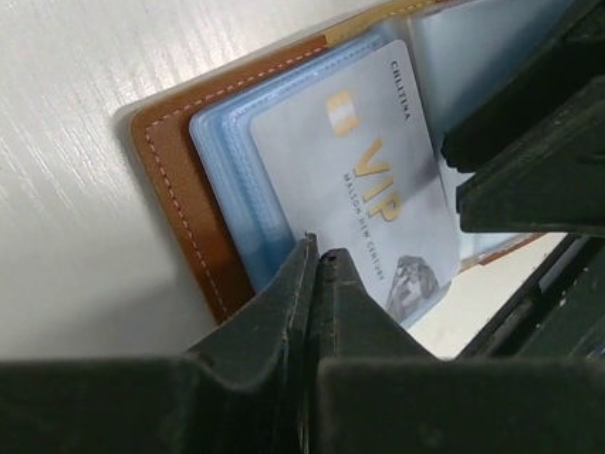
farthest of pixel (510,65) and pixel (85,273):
Pixel (510,65).
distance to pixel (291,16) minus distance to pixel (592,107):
2.0 centimetres.
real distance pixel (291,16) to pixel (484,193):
7.0 centimetres.
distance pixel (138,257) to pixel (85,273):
1.2 centimetres.
